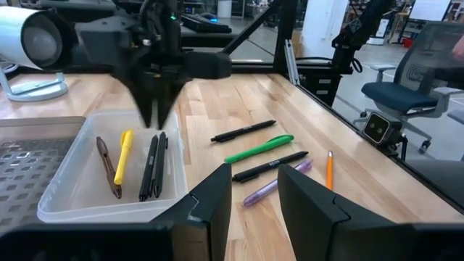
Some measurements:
Q: A stop to keep the yellow pen at (124, 156) from being shoved away by the gripper should go on which side of the yellow pen at (124, 156), left or right, in the camera's view?
a) right b) left
A: b) left
Q: Where should a text box go to avoid covering the brown pencil at (109, 167), left or right?
a) right b) left
A: a) right
